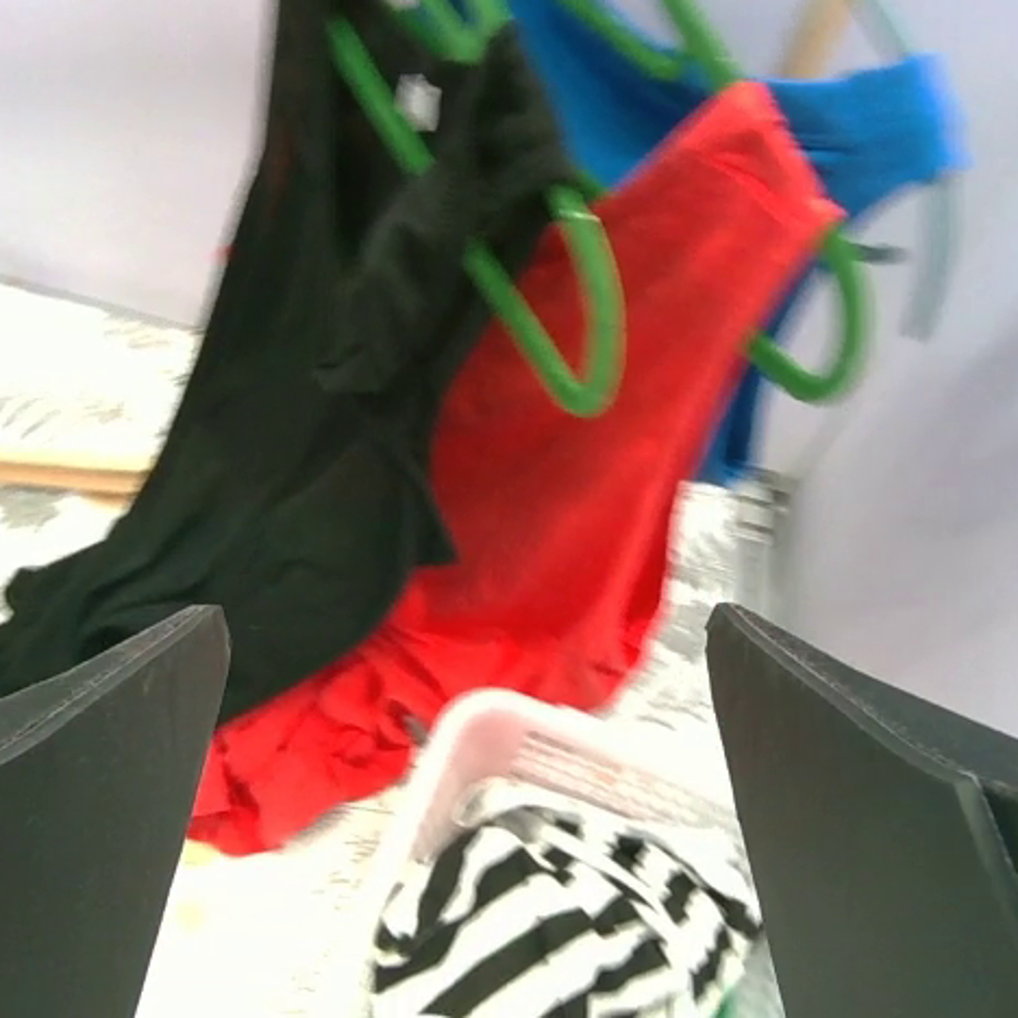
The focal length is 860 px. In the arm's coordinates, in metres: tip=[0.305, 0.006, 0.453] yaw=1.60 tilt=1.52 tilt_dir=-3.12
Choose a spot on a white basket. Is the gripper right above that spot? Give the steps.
White basket: at (618, 766)
Going straight down, the gripper lands at: (366, 962)
Gap right in the picture ≈ 0.140 m
Gap up in the picture ≈ 0.110 m
Picture right, in the arm's axes = (cos(yaw), sin(yaw)) = (cos(1.60), sin(1.60)) = (-0.029, 1.000)
Picture up, in the arm's axes = (-sin(yaw), cos(yaw)) = (-1.000, -0.029)
Move = gap right * picture right + gap up * picture up = 0.140 * (-0.029, 1.000) + 0.110 * (-1.000, -0.029) = (-0.114, 0.137) m
Goal = tip + move = (0.305, 0.006) + (-0.114, 0.137) = (0.191, 0.143) m
Length of the move = sqrt((-0.114)^2 + 0.137^2) = 0.178 m
Lined up (within 0.02 m)? 0.178 >= 0.02, so no
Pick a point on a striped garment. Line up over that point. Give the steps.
Striped garment: at (555, 919)
Going straight down, the gripper lands at: (366, 962)
Gap right in the picture ≈ 0.099 m
Gap up in the picture ≈ 0.025 m
Picture right, in the arm's axes = (cos(yaw), sin(yaw)) = (cos(1.60), sin(1.60)) = (-0.029, 1.000)
Picture up, in the arm's axes = (-sin(yaw), cos(yaw)) = (-1.000, -0.029)
Move = gap right * picture right + gap up * picture up = 0.099 * (-0.029, 1.000) + 0.025 * (-1.000, -0.029) = (-0.028, 0.098) m
Goal = tip + move = (0.305, 0.006) + (-0.028, 0.098) = (0.277, 0.104) m
Length of the move = sqrt((-0.028)^2 + 0.098^2) = 0.102 m
Lined up before the move (within 0.02 m)? 0.102 >= 0.02, so no
